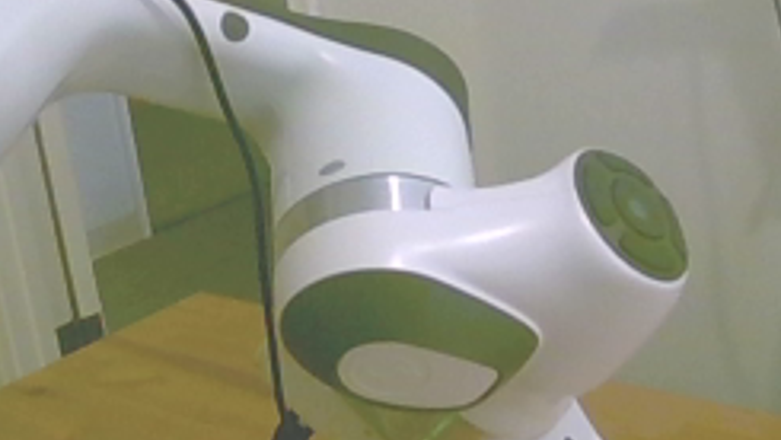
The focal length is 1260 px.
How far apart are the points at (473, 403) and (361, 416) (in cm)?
14.0
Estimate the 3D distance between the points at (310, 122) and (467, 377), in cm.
13.4
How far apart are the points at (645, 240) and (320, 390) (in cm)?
23.4
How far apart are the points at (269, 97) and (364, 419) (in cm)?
19.9
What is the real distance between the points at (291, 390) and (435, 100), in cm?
21.3
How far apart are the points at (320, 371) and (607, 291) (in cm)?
12.5
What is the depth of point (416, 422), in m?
0.62
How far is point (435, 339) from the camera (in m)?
0.51
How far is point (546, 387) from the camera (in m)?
0.57
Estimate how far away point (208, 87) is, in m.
0.57
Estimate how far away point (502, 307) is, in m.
0.53
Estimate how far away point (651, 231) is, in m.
0.54
